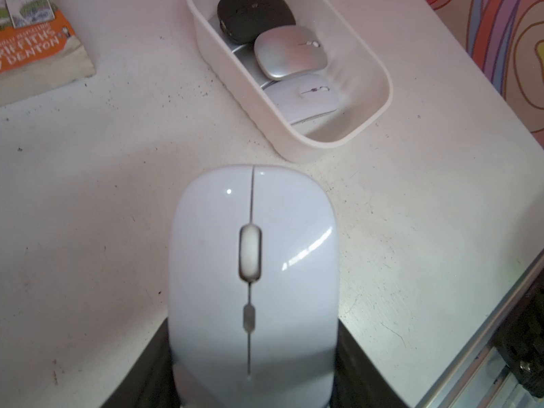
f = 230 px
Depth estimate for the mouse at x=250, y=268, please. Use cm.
6.9 centimetres

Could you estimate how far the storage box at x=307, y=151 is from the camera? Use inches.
9.4 inches

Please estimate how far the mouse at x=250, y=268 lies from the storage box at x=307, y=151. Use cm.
18.9 centimetres

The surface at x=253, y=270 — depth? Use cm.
6.9 centimetres

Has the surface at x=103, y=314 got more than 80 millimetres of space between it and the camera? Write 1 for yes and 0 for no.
1

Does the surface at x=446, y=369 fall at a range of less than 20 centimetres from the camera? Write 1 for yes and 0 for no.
0

